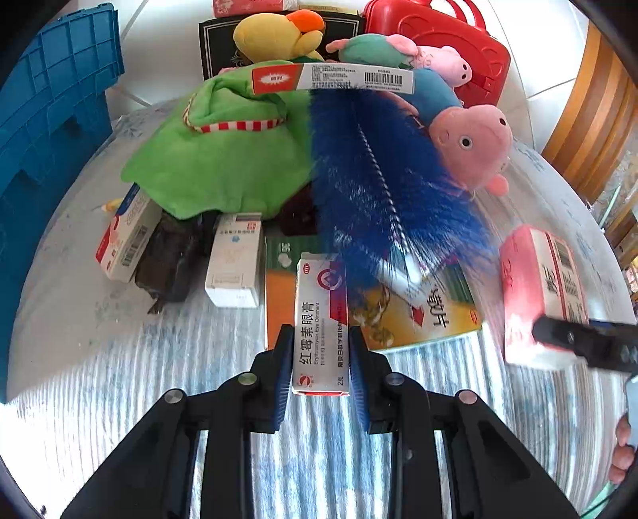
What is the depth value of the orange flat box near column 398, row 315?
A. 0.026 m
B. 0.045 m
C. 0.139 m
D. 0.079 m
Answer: C
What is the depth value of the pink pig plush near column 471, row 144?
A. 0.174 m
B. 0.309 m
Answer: A
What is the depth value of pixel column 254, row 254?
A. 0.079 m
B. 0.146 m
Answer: B
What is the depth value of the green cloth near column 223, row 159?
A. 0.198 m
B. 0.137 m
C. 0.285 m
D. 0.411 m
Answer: B
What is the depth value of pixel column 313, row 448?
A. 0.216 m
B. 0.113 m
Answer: B
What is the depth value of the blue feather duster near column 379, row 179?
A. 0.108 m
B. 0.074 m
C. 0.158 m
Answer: A
